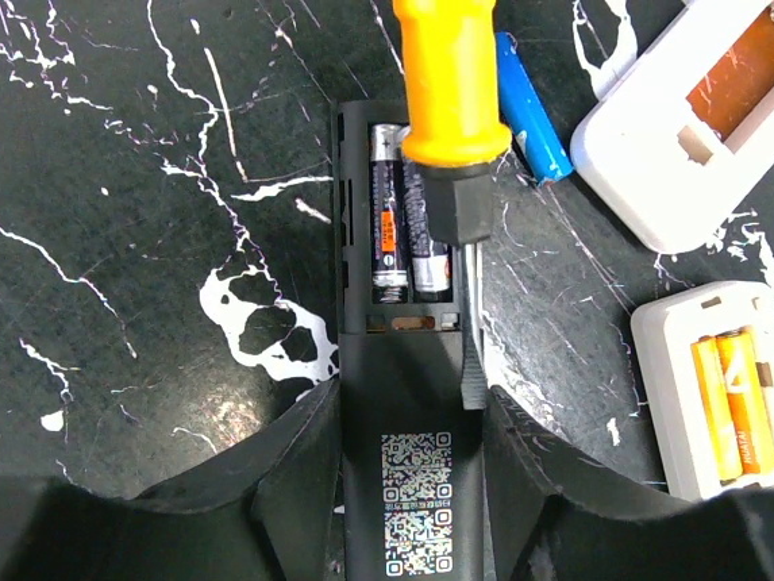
Would the printed code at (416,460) have a smaller row number than the blue battery at (524,111) in an image array where row 0 is the top?
Answer:
No
In a NumPy image array indexed as img[row, col] with row 0 at the top, is the row index of the printed code smaller than that of the blue battery at (524,111)?
Answer:
No
